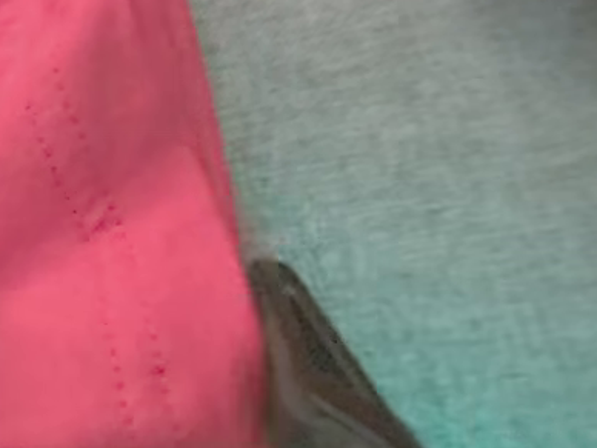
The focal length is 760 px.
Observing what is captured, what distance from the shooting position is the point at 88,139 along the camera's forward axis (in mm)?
102

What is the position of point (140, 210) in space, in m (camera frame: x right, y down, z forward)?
(-0.021, -0.002, 0.102)

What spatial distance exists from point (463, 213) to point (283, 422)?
0.04 m

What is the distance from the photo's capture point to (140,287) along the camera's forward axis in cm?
9.6

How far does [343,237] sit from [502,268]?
0.02 metres

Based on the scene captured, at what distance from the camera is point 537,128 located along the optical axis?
120 mm

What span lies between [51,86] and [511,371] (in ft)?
0.23

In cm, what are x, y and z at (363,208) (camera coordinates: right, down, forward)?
(0.8, -0.2, 11.1)

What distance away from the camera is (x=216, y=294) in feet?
0.32

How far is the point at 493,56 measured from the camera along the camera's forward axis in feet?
0.41

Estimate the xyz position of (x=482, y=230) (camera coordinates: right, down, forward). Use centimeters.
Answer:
(2.4, 0.1, 11.3)

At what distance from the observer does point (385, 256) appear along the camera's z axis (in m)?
0.11

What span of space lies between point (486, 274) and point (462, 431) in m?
0.02

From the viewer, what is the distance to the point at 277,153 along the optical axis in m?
0.11

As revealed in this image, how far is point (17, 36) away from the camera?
110 millimetres

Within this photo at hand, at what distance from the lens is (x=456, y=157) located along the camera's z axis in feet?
0.38

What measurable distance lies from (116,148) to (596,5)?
77 millimetres
